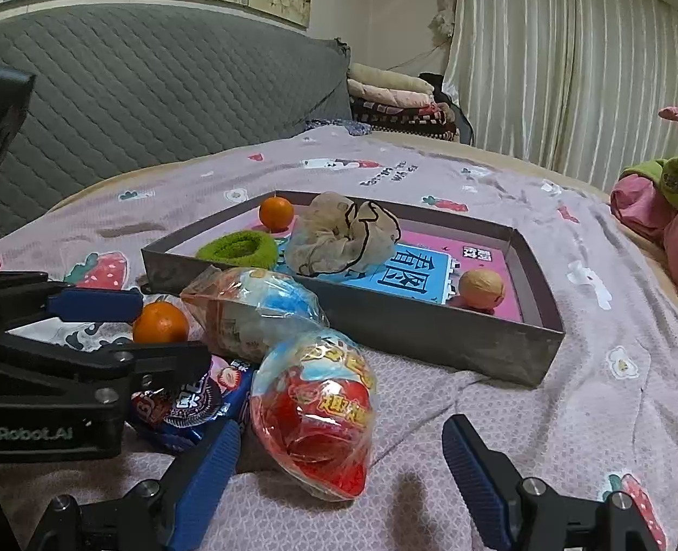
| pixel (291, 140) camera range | 38 in |
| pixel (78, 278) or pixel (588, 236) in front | pixel (78, 278) |
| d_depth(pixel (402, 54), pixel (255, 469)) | 88 in |
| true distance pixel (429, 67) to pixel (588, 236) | 100 in |
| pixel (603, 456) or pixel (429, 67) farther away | pixel (429, 67) |
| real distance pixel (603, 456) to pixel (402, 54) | 120 in |
